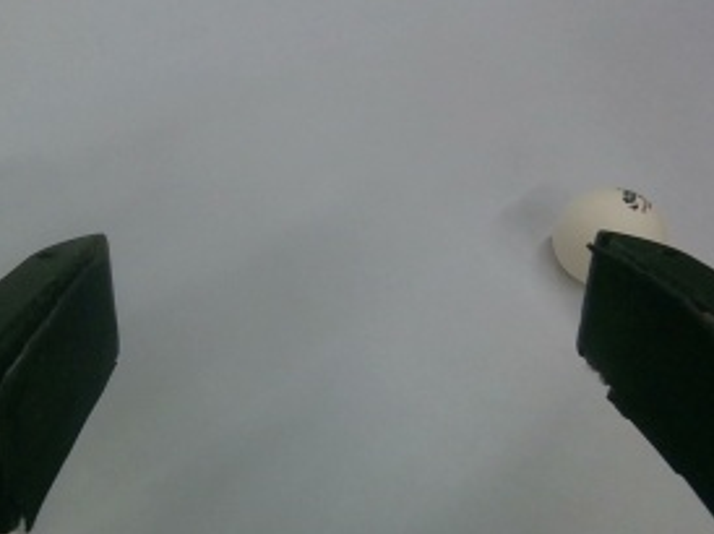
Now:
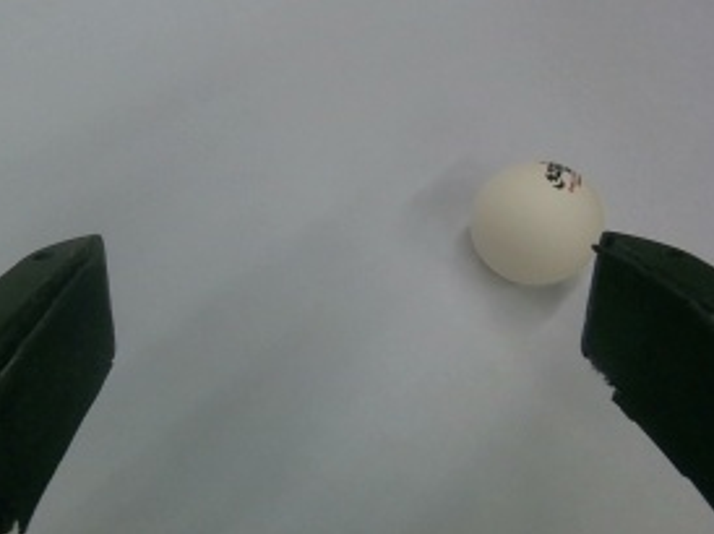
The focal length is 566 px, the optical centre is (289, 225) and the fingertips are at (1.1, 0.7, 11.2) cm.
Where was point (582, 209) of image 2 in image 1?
[650, 227]
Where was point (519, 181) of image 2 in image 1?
[598, 202]
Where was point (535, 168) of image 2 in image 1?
[613, 192]
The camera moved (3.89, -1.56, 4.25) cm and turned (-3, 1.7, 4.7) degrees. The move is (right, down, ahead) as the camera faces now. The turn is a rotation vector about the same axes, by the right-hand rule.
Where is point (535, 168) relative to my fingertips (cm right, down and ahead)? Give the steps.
In image 1: (613, 192)
Lens distortion: small
Without the rotation = (613, 192) rotated by (3, -1.7, -4.7) degrees = (588, 137)
Parallax in x = 588 − 535 = 53 px
Pixels from centre = 588 − 289 = 299 px
Depth = (focal length × move right − pixels from centre × move ahead) / parallax = (566 × 3.89 − 299 × 4.25) / 53 = (2201.74 − 1270.75) / 53 = 930.99 / 53 = 17.6 cm
Right of the camera = (x − centre x) × depth / focal length = (535 − 289) × 17.6 / 566 = 7.6 cm
Down from the camera = (y − centre y) × depth / focal length = (168 − 225) × 17.6 / 566 = -1.8 cm
From the fingertips = (right, down, depth) − fingertips = (7.6, -1.8, 17.6) − (1.1, 0.7, 11.2) = (6.5, -2.5, 6.4) cm
Between the fingers? no
